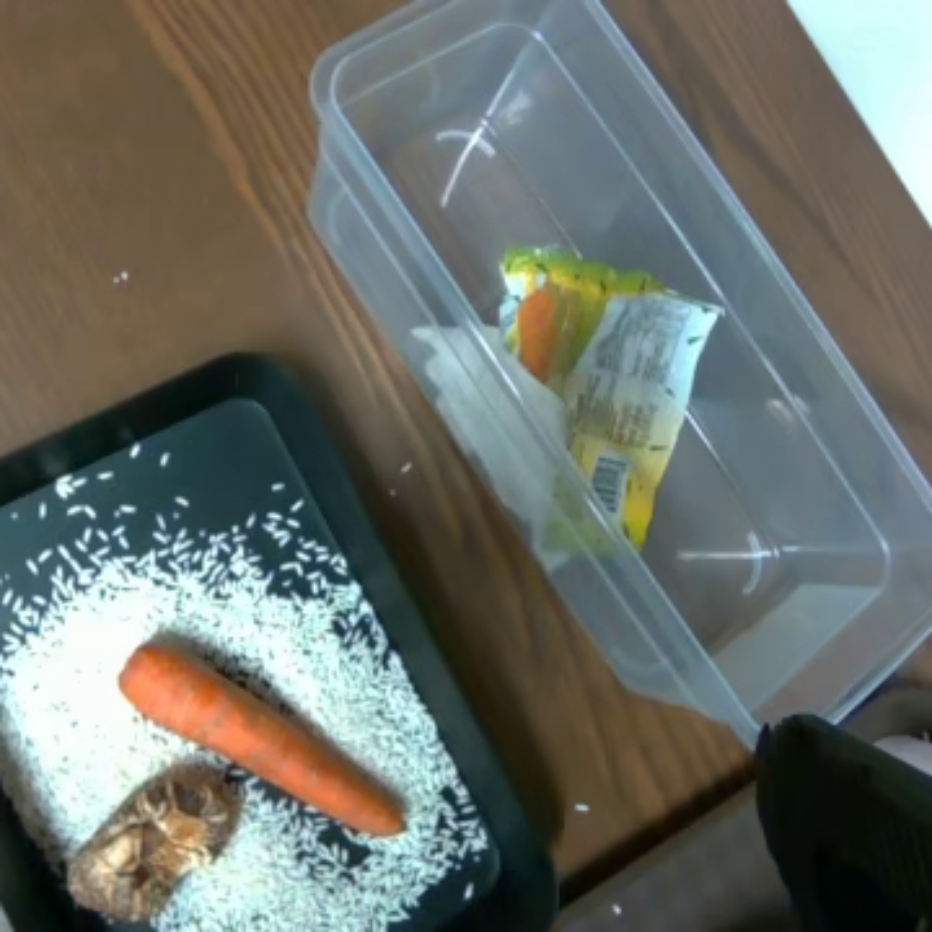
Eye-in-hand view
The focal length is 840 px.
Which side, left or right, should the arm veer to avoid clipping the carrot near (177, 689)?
Right
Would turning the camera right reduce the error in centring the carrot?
No
